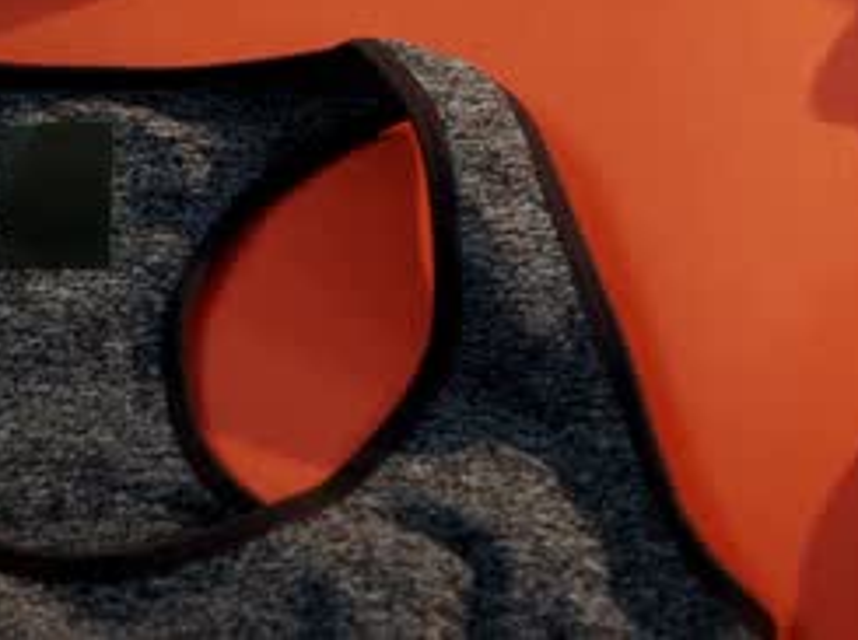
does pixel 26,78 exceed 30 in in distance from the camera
yep
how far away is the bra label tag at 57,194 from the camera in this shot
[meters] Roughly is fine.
It's roughly 1.06 m from the lens.
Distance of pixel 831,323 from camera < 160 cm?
yep
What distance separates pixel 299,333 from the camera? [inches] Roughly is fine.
42 in or so.
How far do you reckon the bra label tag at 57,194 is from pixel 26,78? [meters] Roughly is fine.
That's roughly 0.04 m.
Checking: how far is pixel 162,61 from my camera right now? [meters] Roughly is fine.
I'd say 1.09 m.
